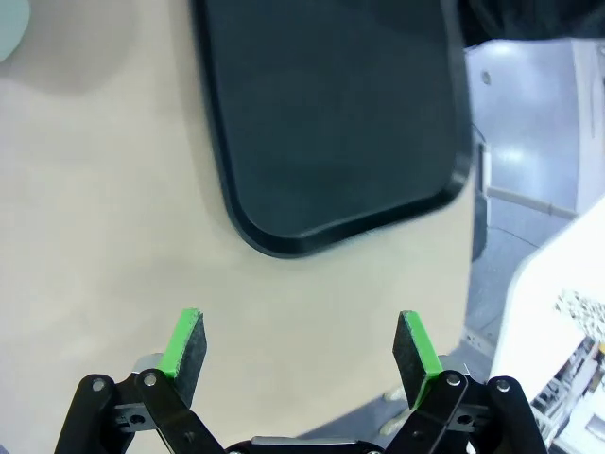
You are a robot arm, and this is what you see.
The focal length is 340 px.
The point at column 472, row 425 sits 3.4 in from the camera.
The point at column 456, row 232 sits 14.6 in from the camera.
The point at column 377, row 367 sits 14.9 in from the camera.
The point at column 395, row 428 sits 73.7 in from the camera.
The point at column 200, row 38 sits 7.7 in from the camera.
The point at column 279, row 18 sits 8.6 in from the camera.
